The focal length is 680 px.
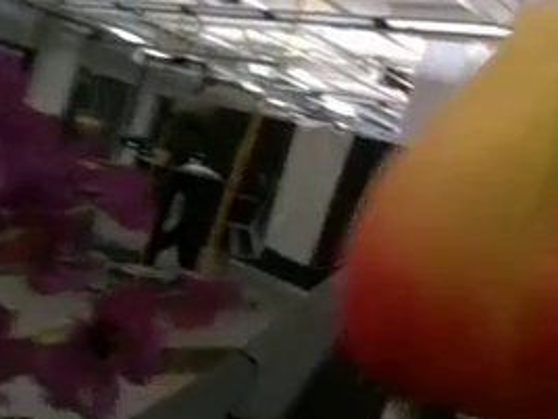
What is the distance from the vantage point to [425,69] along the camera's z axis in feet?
12.633

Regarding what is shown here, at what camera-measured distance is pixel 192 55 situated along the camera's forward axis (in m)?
4.350

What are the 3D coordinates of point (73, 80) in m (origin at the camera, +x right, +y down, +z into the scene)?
(-1.209, -0.792, 4.406)

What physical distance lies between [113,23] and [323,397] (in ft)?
15.103

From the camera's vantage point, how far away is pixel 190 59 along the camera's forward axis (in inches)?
171.72

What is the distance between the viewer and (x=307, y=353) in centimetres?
7.6

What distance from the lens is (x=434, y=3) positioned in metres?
3.790

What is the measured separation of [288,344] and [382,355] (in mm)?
16

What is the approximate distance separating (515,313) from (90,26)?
4.674 meters

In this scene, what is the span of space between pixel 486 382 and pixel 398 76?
403.2cm

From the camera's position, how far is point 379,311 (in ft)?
0.202

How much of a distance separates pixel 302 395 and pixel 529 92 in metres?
0.038

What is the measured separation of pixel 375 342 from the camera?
0.206 ft

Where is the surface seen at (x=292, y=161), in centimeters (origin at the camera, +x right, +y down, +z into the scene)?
(9.2, -27.1, 386.3)

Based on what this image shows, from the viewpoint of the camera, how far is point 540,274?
0.053m

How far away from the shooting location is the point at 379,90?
400.4 centimetres

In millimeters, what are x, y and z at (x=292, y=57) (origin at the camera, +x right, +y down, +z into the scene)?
(96, -931, 4160)
